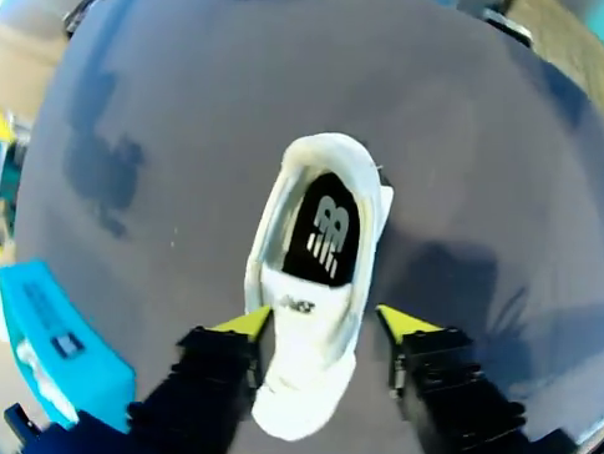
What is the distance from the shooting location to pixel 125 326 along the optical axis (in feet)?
1.006

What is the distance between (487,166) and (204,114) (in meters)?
0.309

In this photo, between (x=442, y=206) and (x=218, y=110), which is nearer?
(x=442, y=206)

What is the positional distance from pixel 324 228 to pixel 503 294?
0.203m

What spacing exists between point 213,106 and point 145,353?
34.5 cm

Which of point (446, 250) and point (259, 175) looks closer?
point (446, 250)

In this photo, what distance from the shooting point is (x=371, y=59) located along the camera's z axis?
0.227 metres

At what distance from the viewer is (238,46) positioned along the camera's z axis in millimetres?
256

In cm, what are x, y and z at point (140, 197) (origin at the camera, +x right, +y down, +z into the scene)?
(-20.7, -3.3, 28.8)

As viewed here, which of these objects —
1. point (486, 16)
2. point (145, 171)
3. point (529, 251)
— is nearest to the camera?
point (529, 251)

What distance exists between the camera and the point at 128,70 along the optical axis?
297 millimetres

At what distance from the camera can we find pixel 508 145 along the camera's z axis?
201 millimetres

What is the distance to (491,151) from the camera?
0.206 metres

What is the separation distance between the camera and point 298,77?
9.58 inches

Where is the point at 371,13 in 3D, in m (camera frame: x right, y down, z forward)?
(0.075, -0.247, 0.223)

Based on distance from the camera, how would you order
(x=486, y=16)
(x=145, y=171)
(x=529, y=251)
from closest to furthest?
(x=529, y=251) < (x=145, y=171) < (x=486, y=16)

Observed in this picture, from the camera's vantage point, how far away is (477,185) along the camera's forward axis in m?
0.211

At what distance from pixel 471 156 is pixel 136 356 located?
50.4 cm

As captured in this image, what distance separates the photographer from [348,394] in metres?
0.244

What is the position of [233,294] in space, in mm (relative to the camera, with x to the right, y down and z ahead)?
(-72, 71, 265)

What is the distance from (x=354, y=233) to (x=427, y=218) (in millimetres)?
83

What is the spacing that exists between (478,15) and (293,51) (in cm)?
62.2
